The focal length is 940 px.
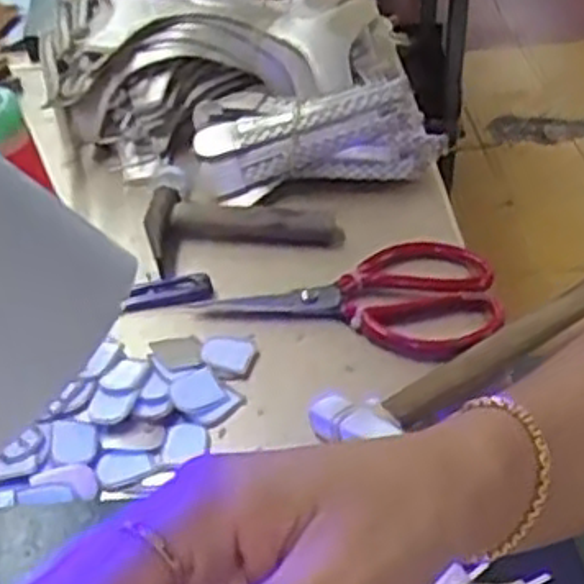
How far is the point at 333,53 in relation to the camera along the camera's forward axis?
2.418ft

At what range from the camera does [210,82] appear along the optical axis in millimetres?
749

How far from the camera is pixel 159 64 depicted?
2.417 ft

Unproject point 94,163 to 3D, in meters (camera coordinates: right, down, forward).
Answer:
(-0.156, -0.102, 0.756)

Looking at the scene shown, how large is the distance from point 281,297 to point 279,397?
77 millimetres

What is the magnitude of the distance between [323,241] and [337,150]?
0.243 feet

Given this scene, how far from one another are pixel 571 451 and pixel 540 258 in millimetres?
1369

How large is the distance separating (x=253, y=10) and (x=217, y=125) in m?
0.108

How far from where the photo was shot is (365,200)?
691 mm

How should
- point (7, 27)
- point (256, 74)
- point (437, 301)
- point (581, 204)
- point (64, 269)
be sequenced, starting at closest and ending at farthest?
point (64, 269)
point (437, 301)
point (256, 74)
point (7, 27)
point (581, 204)

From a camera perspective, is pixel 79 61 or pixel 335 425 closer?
pixel 335 425

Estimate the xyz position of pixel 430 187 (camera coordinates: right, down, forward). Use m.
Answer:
(0.104, -0.078, 0.694)

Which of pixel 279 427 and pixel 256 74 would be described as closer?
pixel 279 427

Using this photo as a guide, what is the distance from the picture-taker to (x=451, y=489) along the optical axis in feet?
0.825

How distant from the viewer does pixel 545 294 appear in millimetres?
1625

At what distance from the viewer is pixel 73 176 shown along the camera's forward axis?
76.4cm

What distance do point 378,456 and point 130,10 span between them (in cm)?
56.4

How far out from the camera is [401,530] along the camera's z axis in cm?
23.0

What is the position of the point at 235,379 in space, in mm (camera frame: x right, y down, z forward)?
(-34, 53, 573)

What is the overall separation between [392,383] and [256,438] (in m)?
0.092

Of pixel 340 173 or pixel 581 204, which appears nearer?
pixel 340 173

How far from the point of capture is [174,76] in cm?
74.1

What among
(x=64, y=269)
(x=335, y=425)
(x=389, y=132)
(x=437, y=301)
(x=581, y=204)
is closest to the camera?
(x=64, y=269)
